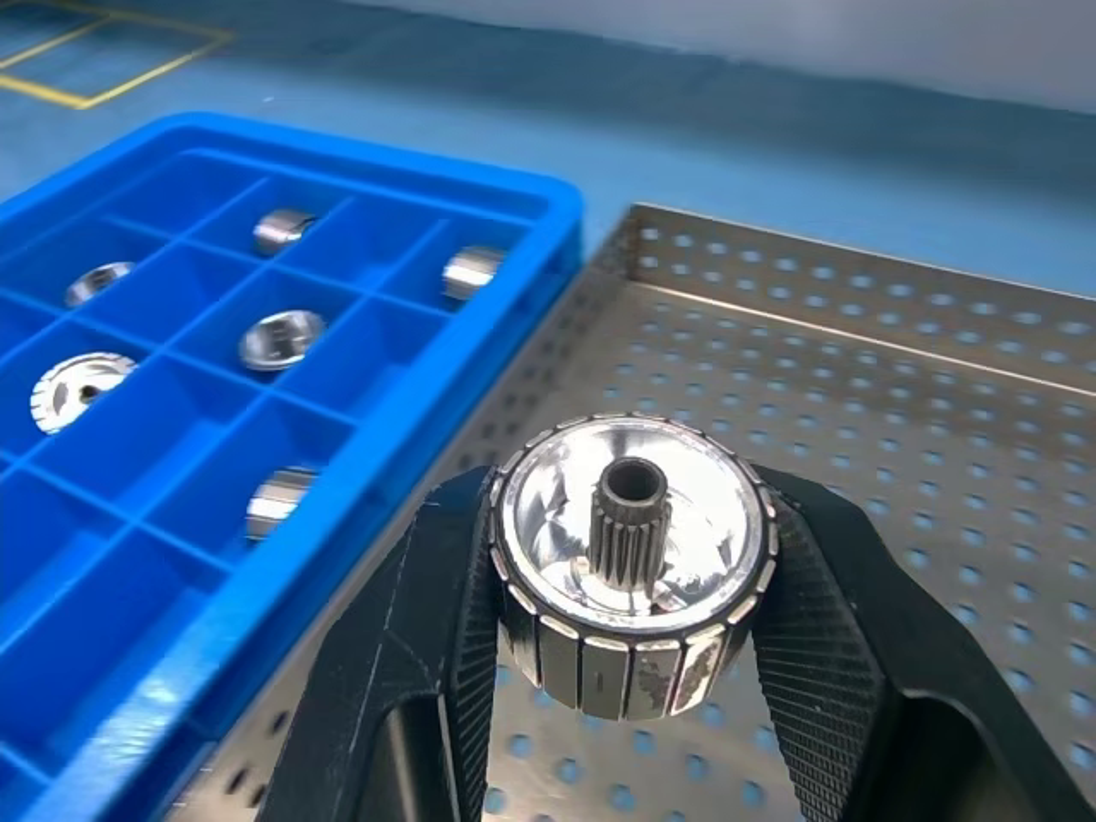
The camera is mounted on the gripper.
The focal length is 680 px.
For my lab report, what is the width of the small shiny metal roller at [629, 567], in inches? 1.3 in
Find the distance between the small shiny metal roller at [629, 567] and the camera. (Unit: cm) 7.7 cm
